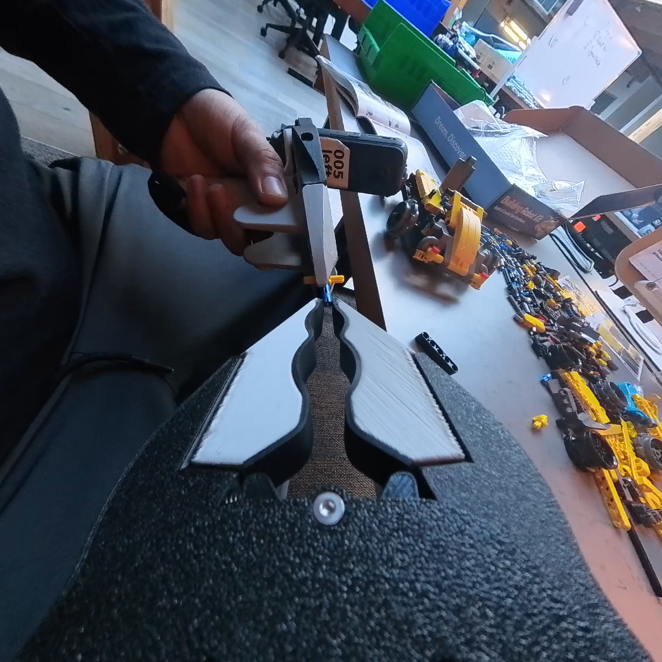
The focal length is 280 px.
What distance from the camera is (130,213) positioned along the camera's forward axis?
26.4cm

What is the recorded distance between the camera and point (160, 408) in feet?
0.682

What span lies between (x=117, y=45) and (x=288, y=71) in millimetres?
3118

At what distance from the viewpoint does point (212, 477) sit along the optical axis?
0.198ft

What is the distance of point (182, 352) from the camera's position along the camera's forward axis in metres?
0.244

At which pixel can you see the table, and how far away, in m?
(476, 358), 0.247 m

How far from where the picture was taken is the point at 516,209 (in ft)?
1.553

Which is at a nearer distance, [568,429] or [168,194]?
[168,194]

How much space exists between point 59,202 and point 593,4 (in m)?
3.726

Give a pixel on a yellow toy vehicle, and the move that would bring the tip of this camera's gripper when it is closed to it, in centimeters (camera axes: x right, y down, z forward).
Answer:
(448, 229), offset (11.3, -8.4, 11.5)

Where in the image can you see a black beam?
[437, 352]

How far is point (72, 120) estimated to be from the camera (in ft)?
3.383

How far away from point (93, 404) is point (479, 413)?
21.9cm

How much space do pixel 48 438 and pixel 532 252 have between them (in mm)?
680

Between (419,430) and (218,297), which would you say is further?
(218,297)

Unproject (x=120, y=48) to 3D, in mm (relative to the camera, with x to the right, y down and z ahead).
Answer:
(-139, -186, 183)

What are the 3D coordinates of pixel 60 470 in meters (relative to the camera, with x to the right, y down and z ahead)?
(-0.149, 0.077, 0.153)

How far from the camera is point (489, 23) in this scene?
14.090ft

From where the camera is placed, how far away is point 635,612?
0.589ft

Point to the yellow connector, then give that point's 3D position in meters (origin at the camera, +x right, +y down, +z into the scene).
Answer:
(338, 279), at (0.004, -0.029, 0.158)

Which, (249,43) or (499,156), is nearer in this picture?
(499,156)
